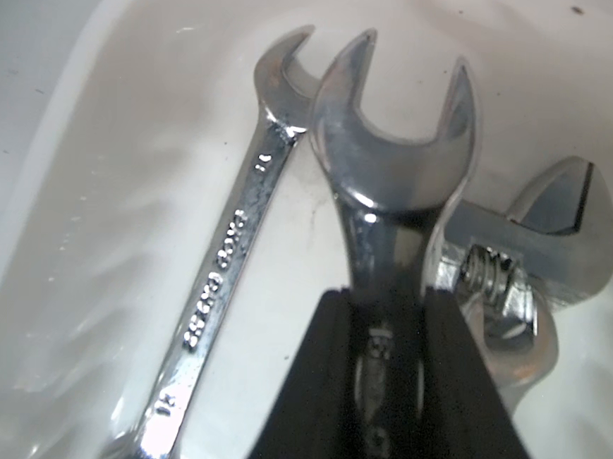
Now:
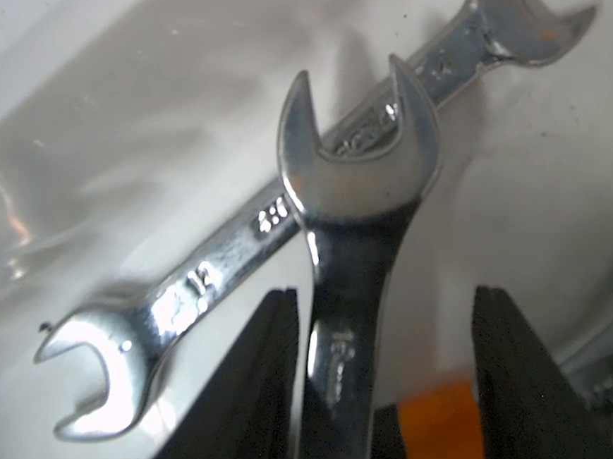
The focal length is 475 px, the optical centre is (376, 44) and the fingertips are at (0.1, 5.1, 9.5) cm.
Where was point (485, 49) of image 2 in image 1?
[285, 136]
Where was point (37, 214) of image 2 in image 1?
[33, 428]
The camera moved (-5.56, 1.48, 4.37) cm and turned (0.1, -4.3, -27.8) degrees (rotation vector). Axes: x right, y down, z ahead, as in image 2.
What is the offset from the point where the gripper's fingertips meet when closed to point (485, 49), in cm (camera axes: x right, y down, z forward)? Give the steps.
In image 1: (285, 136)
Lens distortion: small
With the camera's turn undone = (285, 136) rotated by (-0.1, 4.3, 27.8) degrees = (288, 92)
Shift in x = 288 - 485 = -197 px
Pixels from centre = 288 - 376 = -88 px
Depth = (focal length · move right - pixels from centre · move ahead) / shift = (475 · (-5.56) - (-88) · 4.37) / (-197) = (-2641 - (-384.56)) / (-197) = -2256.44 / (-197) = 11.5 cm
Right of the camera = (x - centre x) · depth / focal length = (485 - 376) · 11.5 / 475 = 2.6 cm
Down from the camera = (y - centre y) · depth / focal length = (49 - 44) · 11.5 / 475 = 0.1 cm
Offset = (right, down, depth) - fingertips = (2.6, 0.1, 11.5) - (0.1, 5.1, 9.5) = (2.5, -5.0, 2.0) cm
Would the fingertips close on that exact spot? no
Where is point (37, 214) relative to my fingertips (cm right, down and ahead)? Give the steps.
In image 1: (33, 428)
Lens distortion: small, but non-square pixels can throw off triangulation
Estimated depth ≈ 11.0 cm
Right of the camera ≈ -7.9 cm
Down from the camera ≈ 3.7 cm
Offset = (right, down, depth) - fingertips = (-7.9, 3.7, 11.0) - (0.1, 5.1, 9.5) = (-8.0, -1.4, 1.5) cm
Would the fingertips close on that exact spot? no
